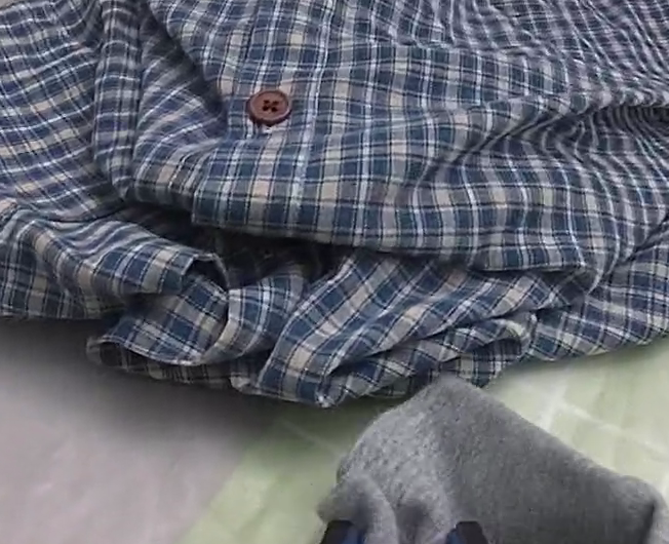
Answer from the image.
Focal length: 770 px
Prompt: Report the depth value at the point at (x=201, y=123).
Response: 0.226 meters.

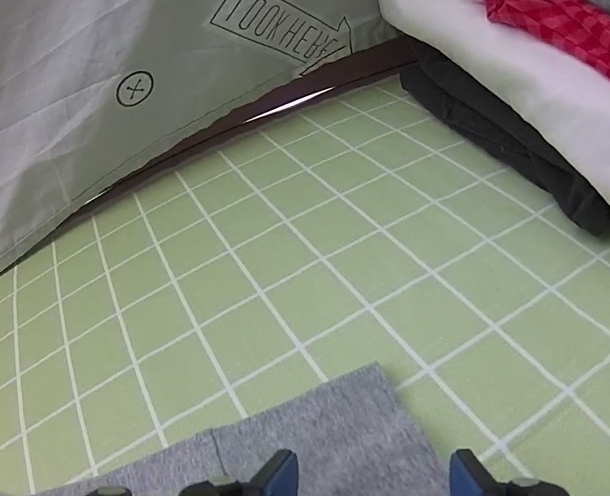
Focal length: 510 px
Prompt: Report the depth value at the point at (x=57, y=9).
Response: 0.300 meters.

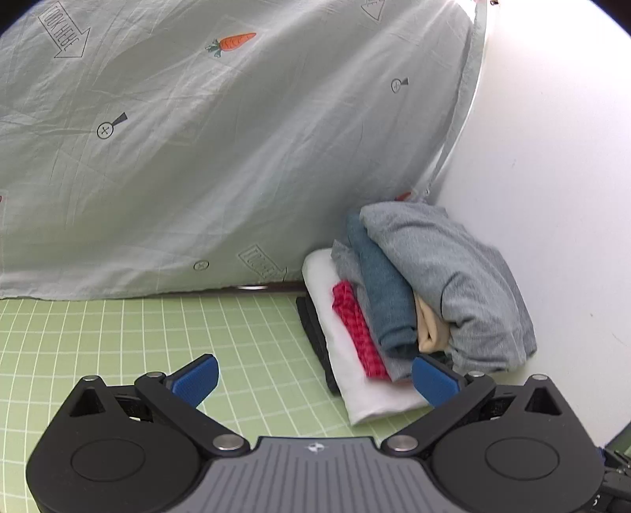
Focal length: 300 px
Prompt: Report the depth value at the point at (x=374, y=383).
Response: 0.408 meters.

